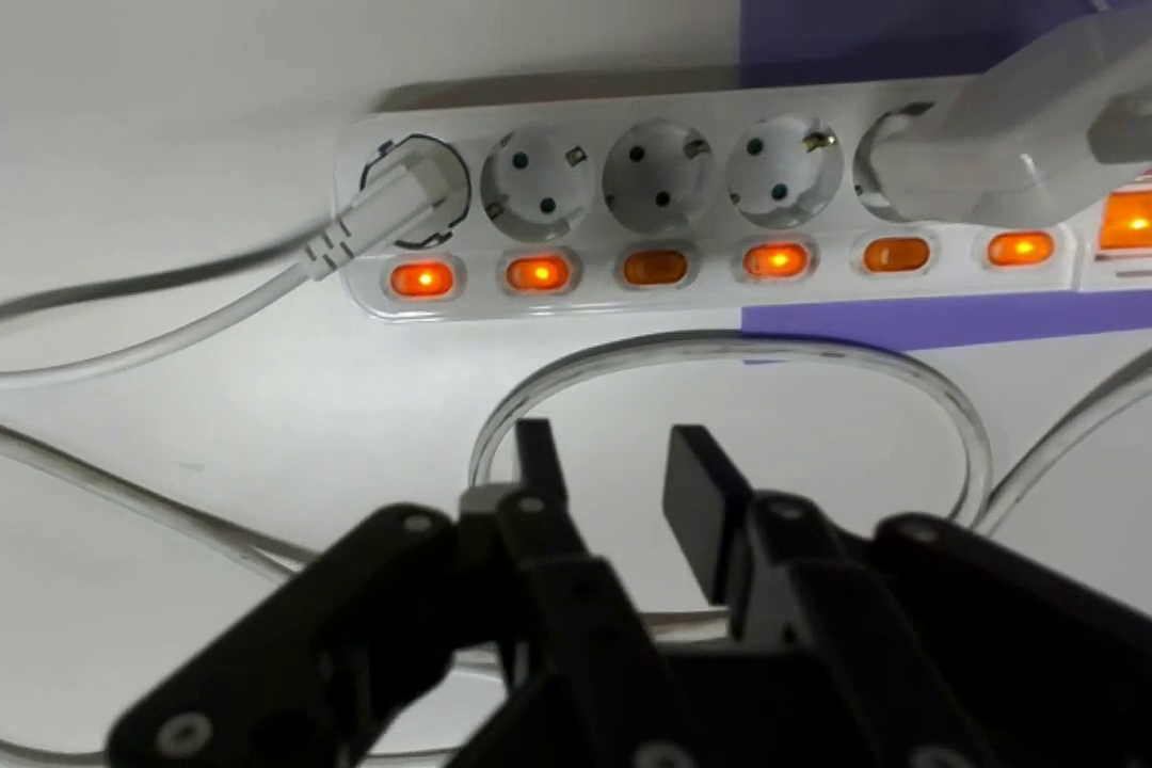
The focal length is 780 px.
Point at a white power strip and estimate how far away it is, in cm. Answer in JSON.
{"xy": [566, 156], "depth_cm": 28.2}
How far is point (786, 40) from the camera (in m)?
0.29
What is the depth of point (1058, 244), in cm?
27.2
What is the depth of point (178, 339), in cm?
26.4
